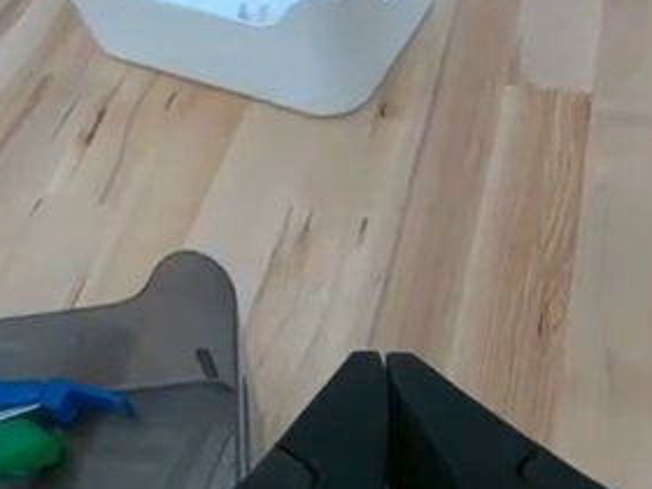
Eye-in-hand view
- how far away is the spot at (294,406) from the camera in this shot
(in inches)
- 11.9 inches
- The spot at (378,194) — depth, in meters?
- 0.362 meters
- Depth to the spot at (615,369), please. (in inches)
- 11.7 inches
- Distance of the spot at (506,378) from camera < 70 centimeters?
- yes
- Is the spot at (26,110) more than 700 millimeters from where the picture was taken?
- no
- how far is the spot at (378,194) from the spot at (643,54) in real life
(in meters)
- 0.164 meters
